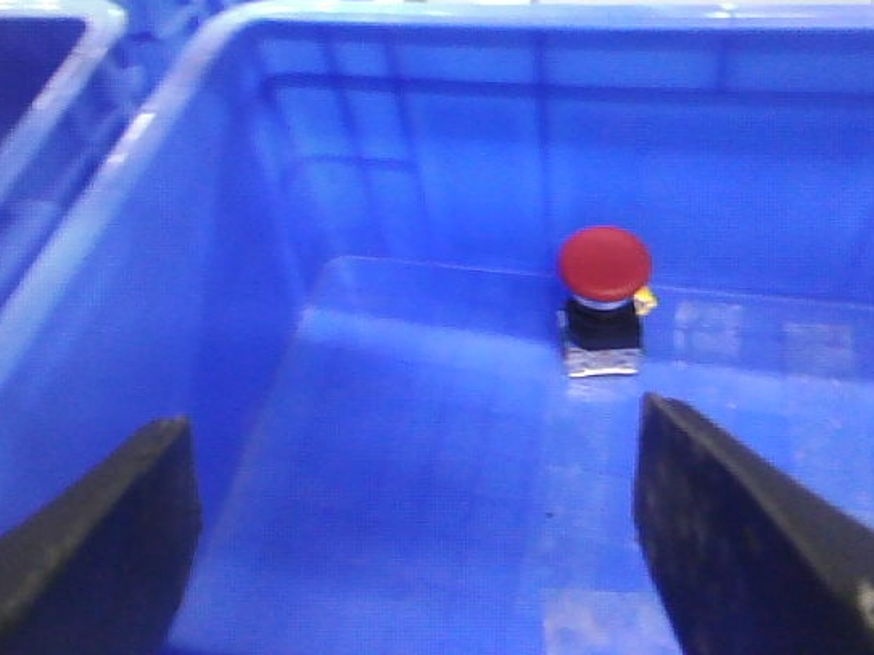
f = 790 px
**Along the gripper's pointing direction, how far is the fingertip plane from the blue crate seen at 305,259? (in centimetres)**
29.2

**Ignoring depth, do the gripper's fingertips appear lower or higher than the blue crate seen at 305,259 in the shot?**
lower

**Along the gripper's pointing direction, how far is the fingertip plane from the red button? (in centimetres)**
20.2

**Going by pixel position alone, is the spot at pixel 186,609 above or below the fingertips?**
below

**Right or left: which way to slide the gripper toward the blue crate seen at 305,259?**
left

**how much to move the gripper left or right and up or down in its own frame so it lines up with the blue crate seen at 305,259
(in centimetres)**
5.2 to the left / 8.0 down

